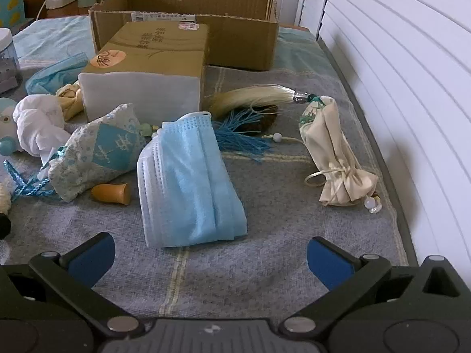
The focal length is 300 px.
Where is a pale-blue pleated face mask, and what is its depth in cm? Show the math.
Pixel: (190, 203)
Opposite edges: (138, 186), (227, 174)
Span in pixels = √((227 - 138)² + (186 - 174)²) = 90 px
Actual span ≈ 5.3 cm
Distance from the camera = focal length · actual span / span in pixels = 300 · 5.3 / 90 = 17.7 cm
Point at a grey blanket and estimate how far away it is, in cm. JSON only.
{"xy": [259, 274], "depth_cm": 16.3}
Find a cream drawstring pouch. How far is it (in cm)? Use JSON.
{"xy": [346, 185], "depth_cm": 18.3}
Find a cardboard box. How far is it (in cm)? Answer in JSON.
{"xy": [152, 65], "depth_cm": 21.4}
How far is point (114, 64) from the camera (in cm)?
21.7
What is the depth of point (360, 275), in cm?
7.2
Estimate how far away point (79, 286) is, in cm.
6.7
